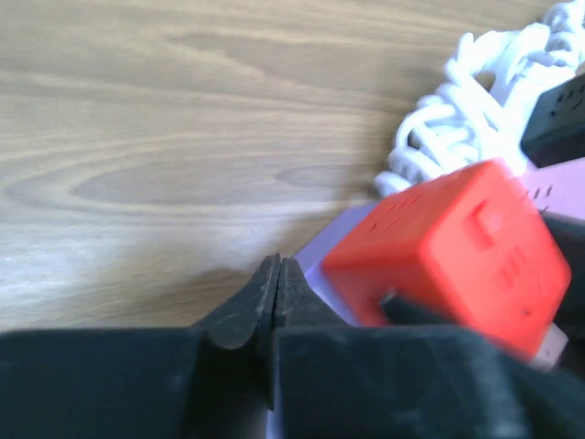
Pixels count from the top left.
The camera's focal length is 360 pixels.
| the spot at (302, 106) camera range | 8 inches |
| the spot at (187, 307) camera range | 4 inches |
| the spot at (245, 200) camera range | 7 inches |
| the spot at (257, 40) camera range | 8 inches |
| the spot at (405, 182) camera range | 8 inches |
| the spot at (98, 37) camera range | 7 inches |
